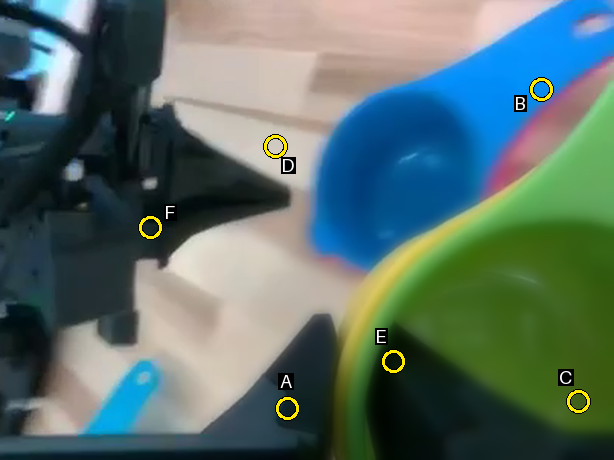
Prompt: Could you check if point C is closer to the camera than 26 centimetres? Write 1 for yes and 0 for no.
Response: 1

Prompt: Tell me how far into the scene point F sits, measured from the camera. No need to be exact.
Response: 23 centimetres

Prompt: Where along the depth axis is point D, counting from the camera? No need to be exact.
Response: 33 centimetres

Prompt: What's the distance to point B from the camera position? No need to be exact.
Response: 19 centimetres

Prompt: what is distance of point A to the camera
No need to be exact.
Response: 6 centimetres

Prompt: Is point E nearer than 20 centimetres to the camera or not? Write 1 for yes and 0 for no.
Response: 1

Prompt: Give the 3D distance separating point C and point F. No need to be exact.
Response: 18 centimetres

